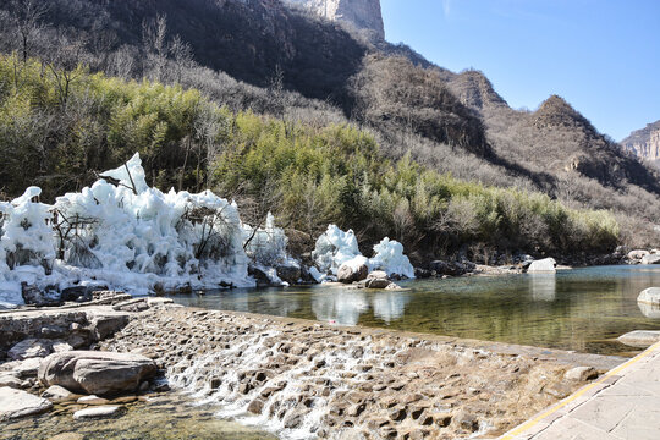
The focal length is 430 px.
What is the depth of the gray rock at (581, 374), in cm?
387.5
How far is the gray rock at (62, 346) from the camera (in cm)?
773.4
